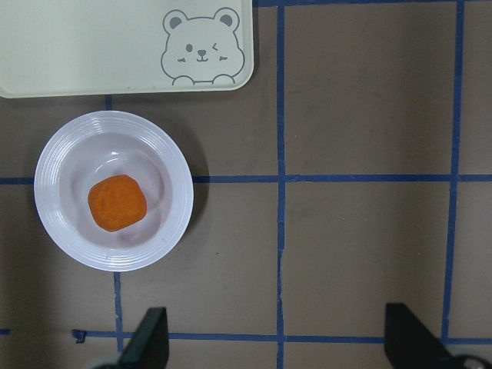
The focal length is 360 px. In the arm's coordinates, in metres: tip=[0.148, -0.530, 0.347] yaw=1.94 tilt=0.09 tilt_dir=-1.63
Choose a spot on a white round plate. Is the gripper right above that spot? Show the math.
White round plate: at (101, 145)
Going straight down, the gripper lands at: (276, 211)
Error right in the image ≈ -0.239 m
Error up in the image ≈ 0.097 m
Image right, in the arm's axes = (cos(yaw), sin(yaw)) = (cos(1.94), sin(1.94)) = (-0.361, 0.933)
Image up, in the arm's axes = (-sin(yaw), cos(yaw)) = (-0.933, -0.361)
Move = error right × image right + error up × image up = -0.239 × (-0.361, 0.933) + 0.097 × (-0.933, -0.361) = (-0.004, -0.258) m
New position = tip + move = (0.148, -0.530) + (-0.004, -0.258) = (0.144, -0.788) m
Length of the move = √((-0.004)² + (-0.258)²) = 0.258 m
Lined up (within 0.02 m)? 0.258 ≥ 0.02, so no
